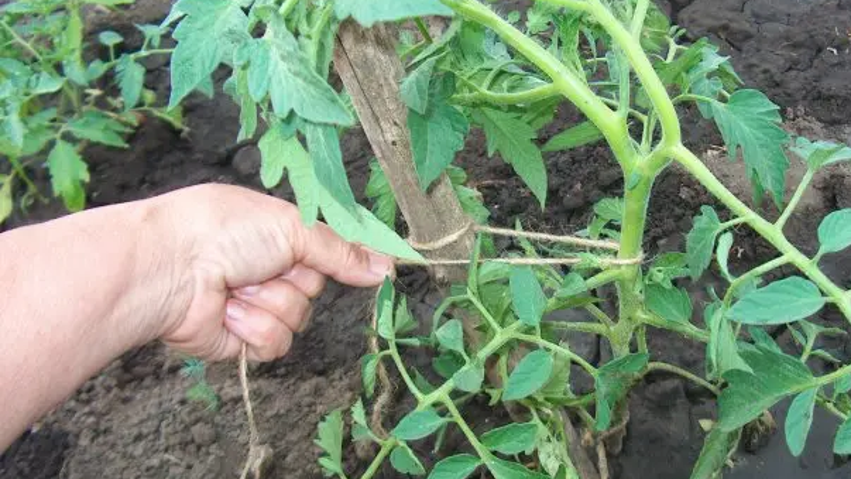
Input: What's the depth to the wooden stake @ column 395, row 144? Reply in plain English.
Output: That's 0.684 m.
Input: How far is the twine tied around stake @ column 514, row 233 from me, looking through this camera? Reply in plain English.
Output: About 0.702 m.
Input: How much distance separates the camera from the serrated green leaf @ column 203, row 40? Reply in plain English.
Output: Around 0.542 m.
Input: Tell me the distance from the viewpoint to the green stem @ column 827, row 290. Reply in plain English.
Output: Roughly 0.602 m.
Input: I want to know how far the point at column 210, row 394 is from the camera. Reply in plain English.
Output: Looks like 0.989 m.
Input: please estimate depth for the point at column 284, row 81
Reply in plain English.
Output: Approximately 0.523 m.
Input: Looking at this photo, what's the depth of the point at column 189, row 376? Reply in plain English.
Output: The camera is 1.014 m from the point at column 189, row 376.
